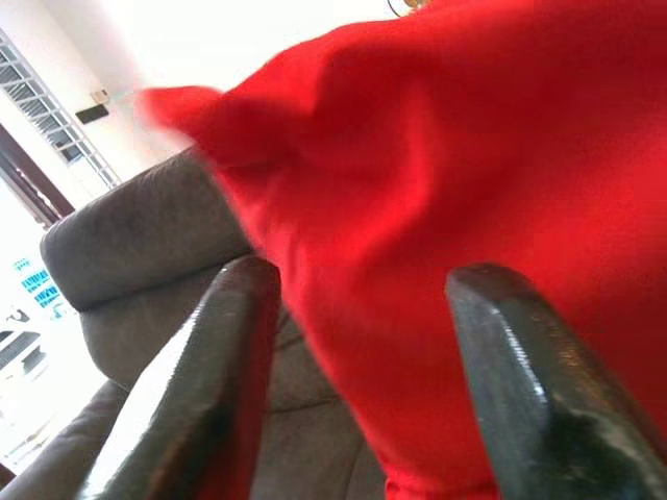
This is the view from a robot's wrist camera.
Of the two, pixel (92,245) and pixel (485,355), which is closest to the camera? Should be pixel (485,355).
Estimate the distance from the camera to pixel (453,305). Estimated at 0.094m.
Find which of pixel (106,264) and pixel (452,296) lies farther from the camera. My answer is pixel (106,264).
At what distance from the camera does pixel (57,474) appear? It's about 0.813m away.
